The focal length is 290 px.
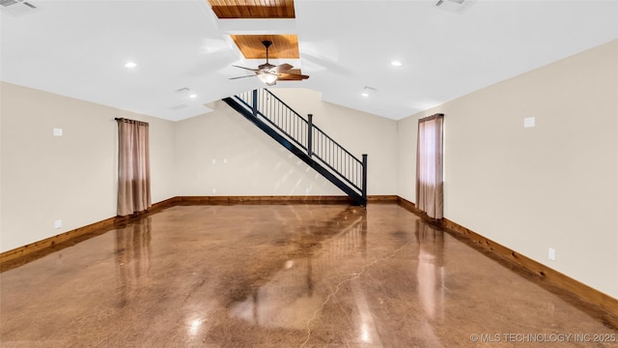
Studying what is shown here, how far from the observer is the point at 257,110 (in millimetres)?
8352

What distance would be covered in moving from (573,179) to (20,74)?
6782 mm

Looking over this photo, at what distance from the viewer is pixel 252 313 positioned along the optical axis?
104 inches

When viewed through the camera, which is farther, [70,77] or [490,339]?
[70,77]

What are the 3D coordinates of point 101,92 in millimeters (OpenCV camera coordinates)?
(-3639, -1434, 5164)

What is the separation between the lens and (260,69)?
4.66m

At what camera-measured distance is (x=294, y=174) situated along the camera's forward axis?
8.91 m

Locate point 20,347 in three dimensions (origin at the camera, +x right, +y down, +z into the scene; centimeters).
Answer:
(-214, 129, 218)

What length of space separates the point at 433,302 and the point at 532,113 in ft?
8.63

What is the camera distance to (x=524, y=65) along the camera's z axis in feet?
11.6

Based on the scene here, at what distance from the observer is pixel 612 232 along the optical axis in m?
2.67

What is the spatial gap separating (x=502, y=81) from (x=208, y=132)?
7.54m

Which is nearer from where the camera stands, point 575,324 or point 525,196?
point 575,324

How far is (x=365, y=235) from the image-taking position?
17.2 ft

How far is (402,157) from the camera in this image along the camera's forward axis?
28.1 feet

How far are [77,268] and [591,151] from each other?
5944 mm

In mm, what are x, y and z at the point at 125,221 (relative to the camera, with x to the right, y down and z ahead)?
(-3956, 1028, 6320)

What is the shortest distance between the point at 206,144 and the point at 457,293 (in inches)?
310

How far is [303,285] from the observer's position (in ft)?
10.5

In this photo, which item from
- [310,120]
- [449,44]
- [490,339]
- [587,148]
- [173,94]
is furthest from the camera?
[310,120]

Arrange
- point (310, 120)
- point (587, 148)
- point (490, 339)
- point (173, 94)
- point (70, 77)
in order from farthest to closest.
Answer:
point (310, 120) → point (173, 94) → point (70, 77) → point (587, 148) → point (490, 339)

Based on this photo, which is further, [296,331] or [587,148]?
[587,148]

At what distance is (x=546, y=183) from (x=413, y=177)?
4256mm
